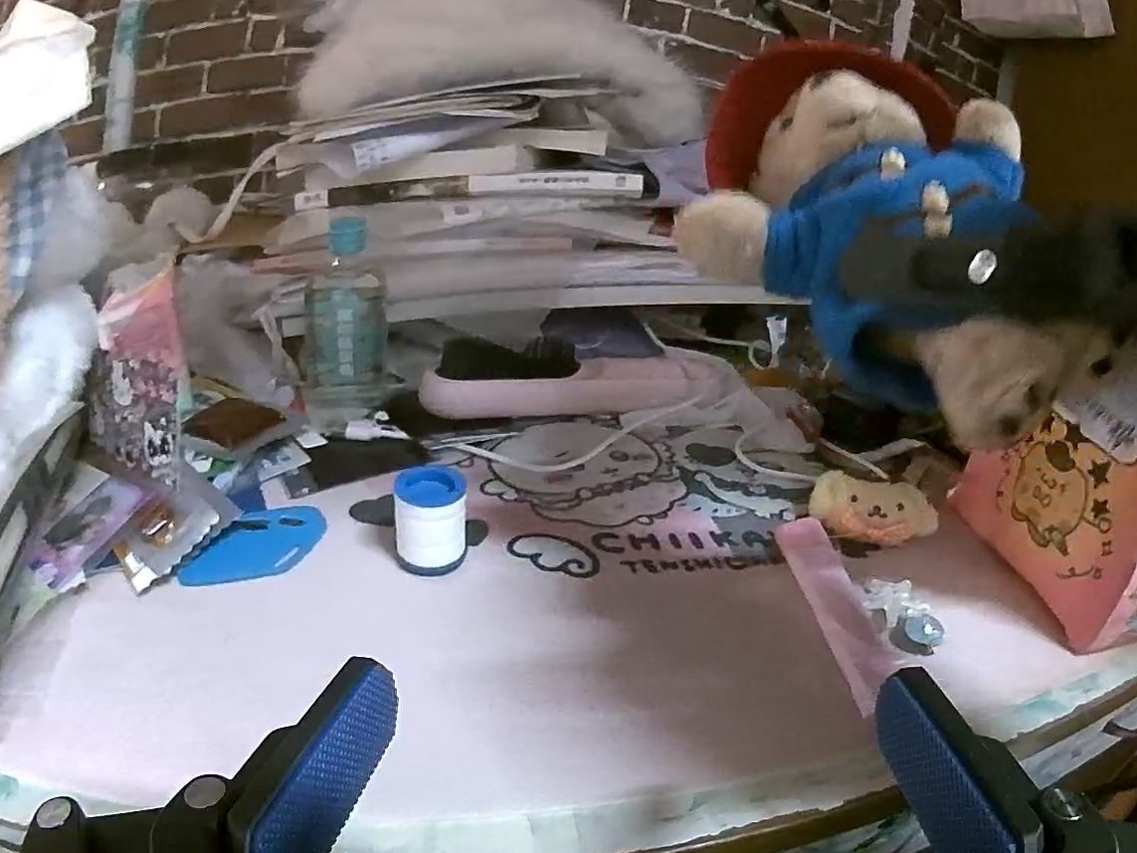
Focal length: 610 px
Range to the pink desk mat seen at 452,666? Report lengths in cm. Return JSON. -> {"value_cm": 19.9}
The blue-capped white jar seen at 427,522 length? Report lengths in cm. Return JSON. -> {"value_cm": 4.4}
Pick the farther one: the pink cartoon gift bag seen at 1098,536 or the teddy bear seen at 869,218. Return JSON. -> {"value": "pink cartoon gift bag"}
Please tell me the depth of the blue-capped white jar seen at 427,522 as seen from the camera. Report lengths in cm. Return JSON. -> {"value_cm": 22.2}
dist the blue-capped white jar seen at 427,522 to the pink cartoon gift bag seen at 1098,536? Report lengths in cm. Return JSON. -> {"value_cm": 30.8}
